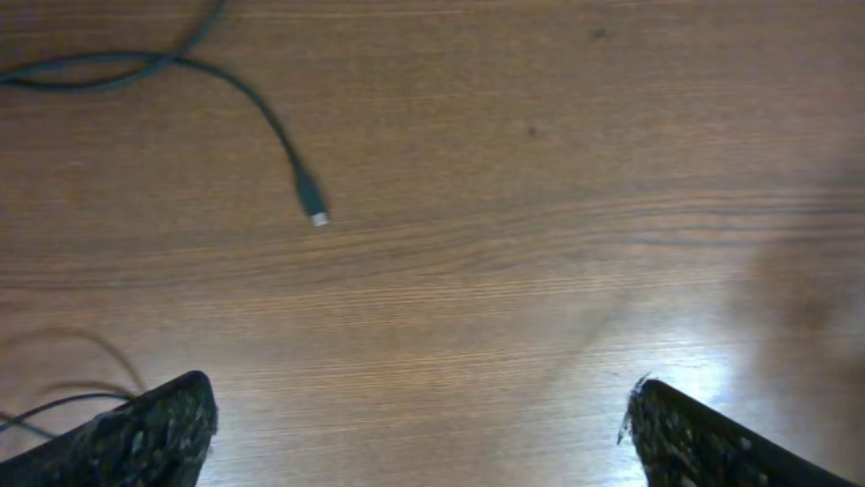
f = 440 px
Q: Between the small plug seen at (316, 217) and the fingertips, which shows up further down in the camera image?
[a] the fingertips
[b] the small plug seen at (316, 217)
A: [a]
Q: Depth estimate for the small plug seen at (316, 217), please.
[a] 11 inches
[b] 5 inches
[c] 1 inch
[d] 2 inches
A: [a]
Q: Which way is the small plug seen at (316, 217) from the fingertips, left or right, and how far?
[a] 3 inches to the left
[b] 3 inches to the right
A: [a]
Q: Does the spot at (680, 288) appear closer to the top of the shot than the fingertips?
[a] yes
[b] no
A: [a]
